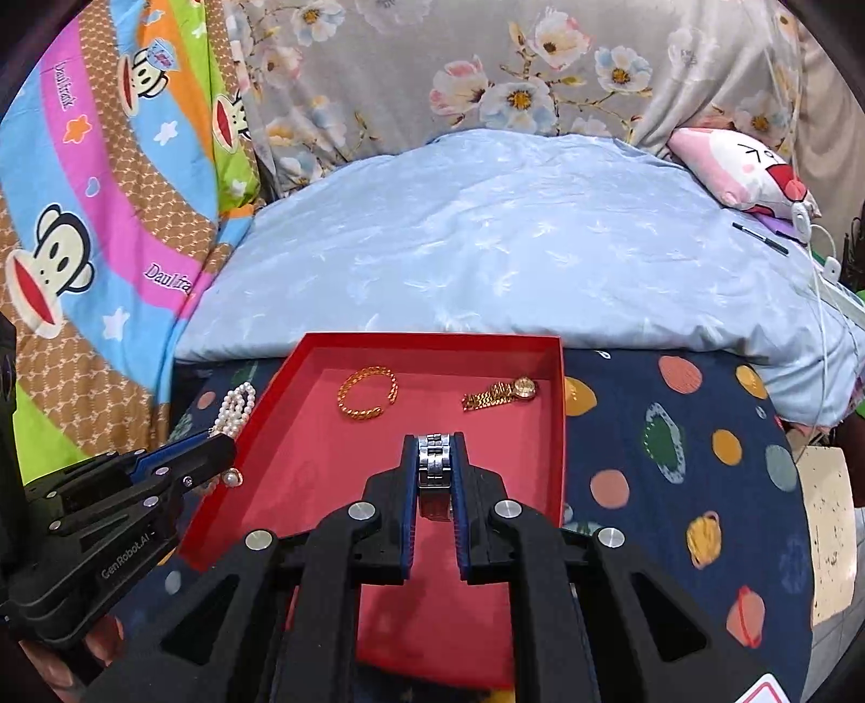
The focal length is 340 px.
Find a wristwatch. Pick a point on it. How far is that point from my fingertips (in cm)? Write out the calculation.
Where the fingertips would meet: pixel (436, 456), depth: about 12.9 cm
Wristwatch: pixel (520, 389), depth: about 27.0 cm
Ahead = object depth - fingertip depth = 27.0 - 12.9 = 14.1 cm
Right of the fingertips: about 7.1 cm
Down from the fingertips: about -1.6 cm
Total distance = sqrt(ahead^2 + right^2 + down^2) = sqrt(14.1^2 + 7.1^2 + (-1.6)^2) = 15.9 cm
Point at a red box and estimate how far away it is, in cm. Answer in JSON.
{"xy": [307, 459], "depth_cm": 26.5}
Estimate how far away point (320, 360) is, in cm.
33.0
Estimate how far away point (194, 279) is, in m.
0.47
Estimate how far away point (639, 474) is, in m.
0.20
